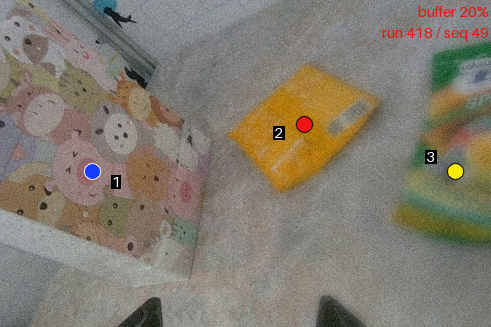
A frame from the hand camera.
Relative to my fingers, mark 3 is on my right.
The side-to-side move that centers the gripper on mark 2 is 69 mm to the right.
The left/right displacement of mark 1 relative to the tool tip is 142 mm to the left.
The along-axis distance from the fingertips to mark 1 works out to 218 mm.
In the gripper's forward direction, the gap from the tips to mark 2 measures 265 mm.
